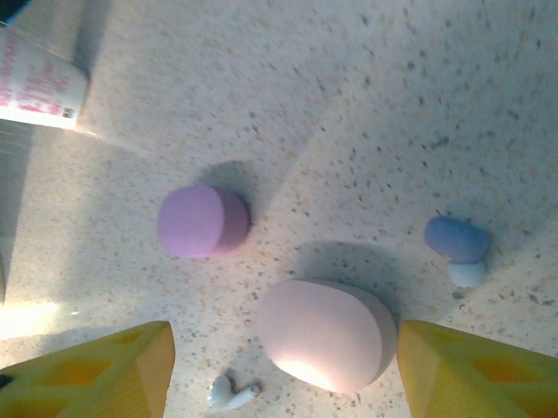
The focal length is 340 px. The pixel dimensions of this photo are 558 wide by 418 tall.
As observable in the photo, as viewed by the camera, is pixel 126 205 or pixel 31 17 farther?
pixel 31 17

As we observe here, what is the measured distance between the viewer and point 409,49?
151 millimetres

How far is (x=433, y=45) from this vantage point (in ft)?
0.47

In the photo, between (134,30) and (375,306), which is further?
(134,30)

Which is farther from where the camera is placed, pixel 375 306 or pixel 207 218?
pixel 207 218

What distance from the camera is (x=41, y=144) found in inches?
16.33

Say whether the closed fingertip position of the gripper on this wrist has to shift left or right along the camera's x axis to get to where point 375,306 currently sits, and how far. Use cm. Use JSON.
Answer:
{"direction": "right", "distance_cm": 3.6}

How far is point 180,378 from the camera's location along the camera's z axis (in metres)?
0.22

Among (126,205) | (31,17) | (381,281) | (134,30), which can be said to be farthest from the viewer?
(31,17)

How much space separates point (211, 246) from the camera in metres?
0.18

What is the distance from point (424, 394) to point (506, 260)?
6.9 centimetres

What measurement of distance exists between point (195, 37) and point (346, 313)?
222mm

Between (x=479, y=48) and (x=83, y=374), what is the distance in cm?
16.8

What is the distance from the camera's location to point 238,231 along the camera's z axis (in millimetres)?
186

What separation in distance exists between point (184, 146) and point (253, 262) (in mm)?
103

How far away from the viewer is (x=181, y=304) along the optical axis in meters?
0.23

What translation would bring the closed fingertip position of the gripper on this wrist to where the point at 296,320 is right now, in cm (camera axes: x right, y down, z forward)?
(0.6, 1.1, 4.9)

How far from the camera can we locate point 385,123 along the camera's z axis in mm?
154

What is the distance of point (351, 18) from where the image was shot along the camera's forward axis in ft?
0.56

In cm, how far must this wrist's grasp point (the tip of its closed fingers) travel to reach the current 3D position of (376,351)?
4.7

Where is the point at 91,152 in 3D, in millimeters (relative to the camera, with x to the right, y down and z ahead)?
(-183, -58, 329)

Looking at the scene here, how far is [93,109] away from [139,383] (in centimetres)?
33.7

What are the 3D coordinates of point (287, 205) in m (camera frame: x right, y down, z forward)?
(0.004, -0.004, 0.183)

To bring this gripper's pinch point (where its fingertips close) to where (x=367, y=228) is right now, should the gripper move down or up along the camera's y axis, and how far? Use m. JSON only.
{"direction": "up", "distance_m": 0.027}

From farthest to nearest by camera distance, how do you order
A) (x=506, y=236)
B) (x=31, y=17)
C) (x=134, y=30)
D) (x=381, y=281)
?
(x=31, y=17) > (x=134, y=30) > (x=381, y=281) > (x=506, y=236)

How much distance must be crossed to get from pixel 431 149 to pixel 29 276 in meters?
0.45

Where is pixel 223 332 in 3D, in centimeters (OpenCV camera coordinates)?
(-3.3, 7.1, 20.1)
